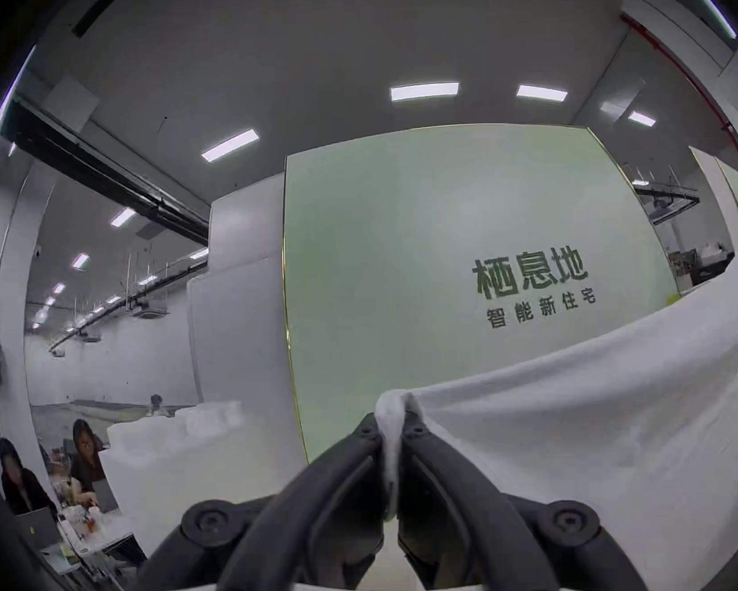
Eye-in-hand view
Q: Could you work out the distance between the point at (286, 252) and the point at (211, 174)?
A. 1008.6 cm
B. 3466.5 cm
C. 1869.8 cm
D. 544.0 cm
A: D. 544.0 cm
Q: How far away does the point at (306, 163) sit from the point where this was shot?
A. 39.6 cm
B. 68.7 cm
A: B. 68.7 cm
Q: How far is the point at (343, 109) from me, looking through this camera?
A. 628.7 cm
B. 1071.6 cm
C. 368.9 cm
A: C. 368.9 cm
Q: Does the camera see the point at (211, 174) from a shorter distance than the point at (304, 215)?
A. Yes
B. No
A: B. No
Q: If I'm looking through this camera, how far away is the point at (286, 252)?
A. 36.2 cm
B. 97.1 cm
C. 59.3 cm
A: C. 59.3 cm
Q: Between the point at (214, 169) and the point at (304, 215), how far is it?
A. 62.1 cm
B. 527.2 cm
C. 258.5 cm
D. 126.7 cm
A: B. 527.2 cm
Q: Work out how far the point at (214, 169) is from the camera's viewpoint.
A. 816.8 cm
B. 422.7 cm
A: B. 422.7 cm
Q: The point at (306, 163) and the point at (335, 391): distance?
A. 63.1 cm
B. 21.7 cm
C. 37.0 cm
D. 107.6 cm
A: A. 63.1 cm
